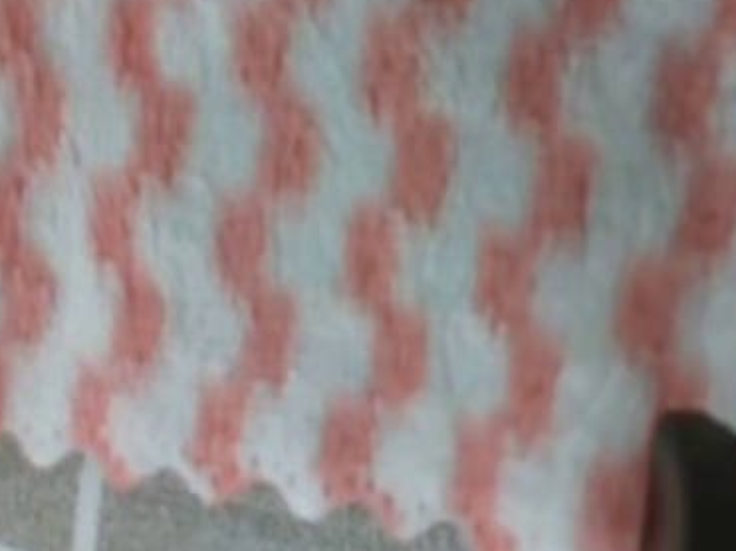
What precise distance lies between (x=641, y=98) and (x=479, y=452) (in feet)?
0.14

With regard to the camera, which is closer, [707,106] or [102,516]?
[707,106]

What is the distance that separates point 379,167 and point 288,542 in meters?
0.05

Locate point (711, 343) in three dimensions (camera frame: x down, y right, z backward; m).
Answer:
(0.007, 0.035, -0.126)

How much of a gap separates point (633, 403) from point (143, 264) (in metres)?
0.06

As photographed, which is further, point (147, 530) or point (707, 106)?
point (147, 530)

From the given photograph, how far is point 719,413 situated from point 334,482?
0.04 metres

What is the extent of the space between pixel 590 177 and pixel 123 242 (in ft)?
0.17

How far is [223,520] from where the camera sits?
0.14 m

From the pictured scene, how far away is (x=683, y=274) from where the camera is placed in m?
0.12

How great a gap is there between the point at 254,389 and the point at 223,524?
1.8cm

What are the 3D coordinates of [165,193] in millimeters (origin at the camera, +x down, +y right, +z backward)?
(-9, -23, -137)

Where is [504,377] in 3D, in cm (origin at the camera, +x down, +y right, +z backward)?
(1.1, 1.5, -13.2)

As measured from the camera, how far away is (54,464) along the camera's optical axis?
0.482 ft

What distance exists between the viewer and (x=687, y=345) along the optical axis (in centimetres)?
12.6

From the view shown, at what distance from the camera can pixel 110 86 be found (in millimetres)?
136

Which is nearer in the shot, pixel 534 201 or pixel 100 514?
pixel 534 201

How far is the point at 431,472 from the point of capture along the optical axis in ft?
0.45

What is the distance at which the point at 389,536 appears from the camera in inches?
5.48

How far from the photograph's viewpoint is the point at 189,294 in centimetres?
13.8

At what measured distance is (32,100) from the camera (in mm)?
138
